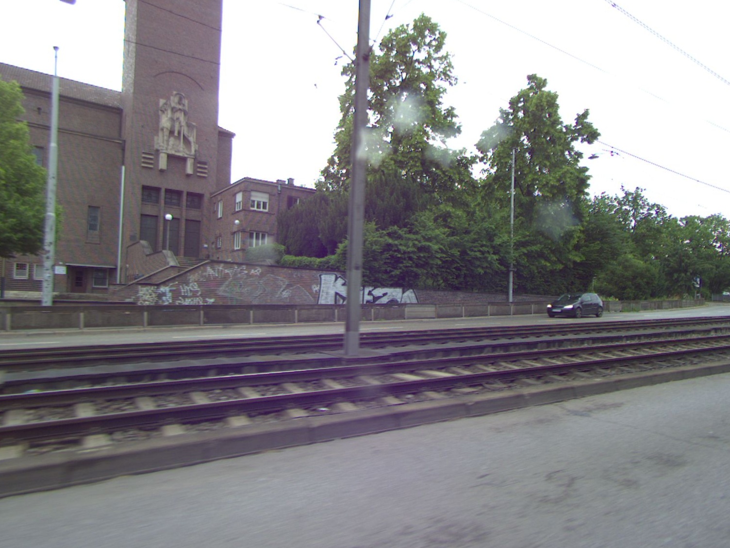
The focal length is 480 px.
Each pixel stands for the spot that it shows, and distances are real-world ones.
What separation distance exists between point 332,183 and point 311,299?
1763cm

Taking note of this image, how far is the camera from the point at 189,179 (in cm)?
4236

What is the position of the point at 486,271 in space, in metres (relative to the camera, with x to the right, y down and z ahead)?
(7.77, -0.13, 31.43)

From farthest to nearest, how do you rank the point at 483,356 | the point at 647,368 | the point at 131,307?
the point at 131,307
the point at 483,356
the point at 647,368

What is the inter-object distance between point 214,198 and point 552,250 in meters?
28.1

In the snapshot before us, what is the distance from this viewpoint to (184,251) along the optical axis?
4272cm

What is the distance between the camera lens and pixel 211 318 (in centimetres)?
1888

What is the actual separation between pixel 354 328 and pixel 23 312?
41.8 ft

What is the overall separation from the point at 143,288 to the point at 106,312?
105 inches

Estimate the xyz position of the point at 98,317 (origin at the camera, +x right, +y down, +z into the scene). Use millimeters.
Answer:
(-9541, 1493, 16474)

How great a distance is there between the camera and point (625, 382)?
7.35 m

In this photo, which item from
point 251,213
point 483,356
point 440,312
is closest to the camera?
point 483,356

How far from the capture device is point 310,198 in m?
35.1

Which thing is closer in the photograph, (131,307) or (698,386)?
(698,386)

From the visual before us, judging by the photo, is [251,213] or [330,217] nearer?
[330,217]

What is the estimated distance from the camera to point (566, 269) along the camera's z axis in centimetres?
3636

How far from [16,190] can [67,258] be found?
17.4 metres

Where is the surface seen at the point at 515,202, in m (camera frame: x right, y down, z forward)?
(10.73, -4.91, 35.16)

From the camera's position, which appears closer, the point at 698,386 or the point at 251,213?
the point at 698,386

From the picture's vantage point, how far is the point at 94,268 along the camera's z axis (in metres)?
41.5

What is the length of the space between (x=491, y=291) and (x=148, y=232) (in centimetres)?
2908

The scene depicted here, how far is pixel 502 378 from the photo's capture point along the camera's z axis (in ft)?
24.0

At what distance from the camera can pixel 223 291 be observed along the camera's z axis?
21.1 m
